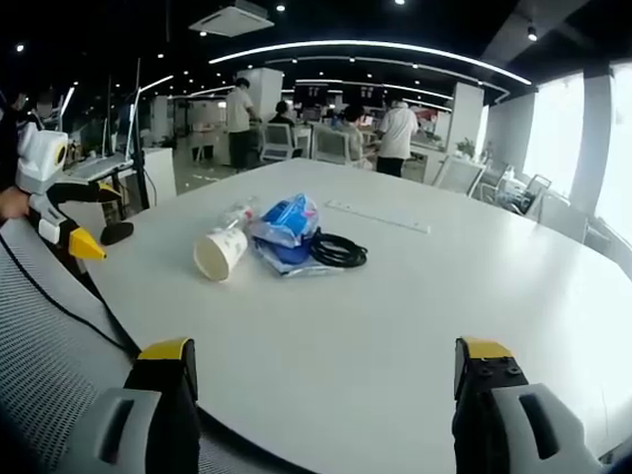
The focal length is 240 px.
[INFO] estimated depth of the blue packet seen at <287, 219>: 45.0 centimetres
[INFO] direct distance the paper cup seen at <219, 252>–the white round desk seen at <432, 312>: 33.4 centimetres
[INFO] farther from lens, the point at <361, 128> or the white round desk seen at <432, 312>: The point at <361, 128>
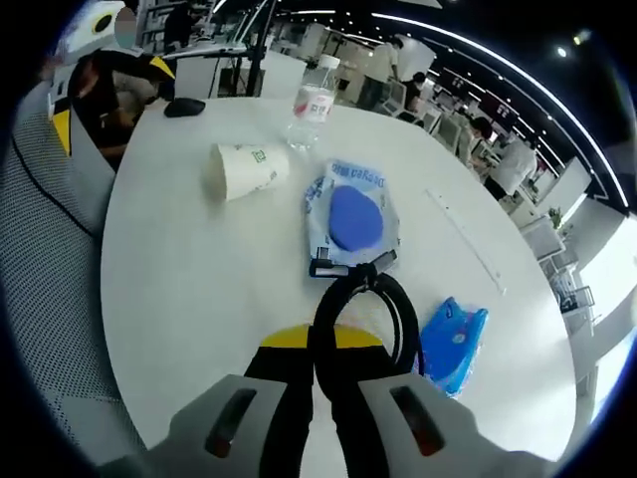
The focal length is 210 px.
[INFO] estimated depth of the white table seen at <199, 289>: 16.0 centimetres
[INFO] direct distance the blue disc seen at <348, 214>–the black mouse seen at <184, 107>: 41.4 centimetres
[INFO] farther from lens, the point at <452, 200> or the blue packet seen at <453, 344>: The point at <452, 200>
